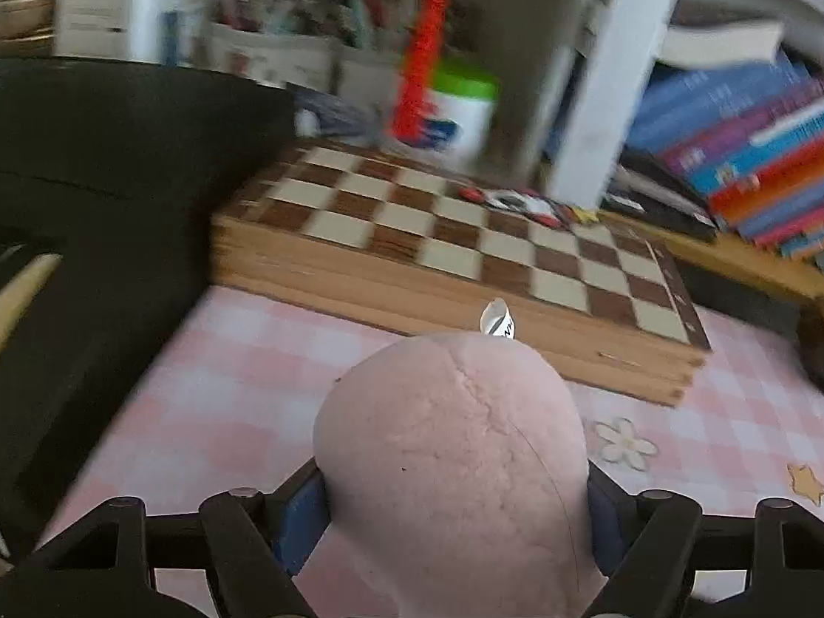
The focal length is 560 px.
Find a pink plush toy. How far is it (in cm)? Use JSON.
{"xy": [450, 451], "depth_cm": 11.5}
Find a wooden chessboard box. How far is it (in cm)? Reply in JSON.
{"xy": [363, 237], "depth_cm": 29.3}
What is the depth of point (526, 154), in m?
0.448
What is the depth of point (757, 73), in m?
0.401
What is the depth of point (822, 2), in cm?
37.1
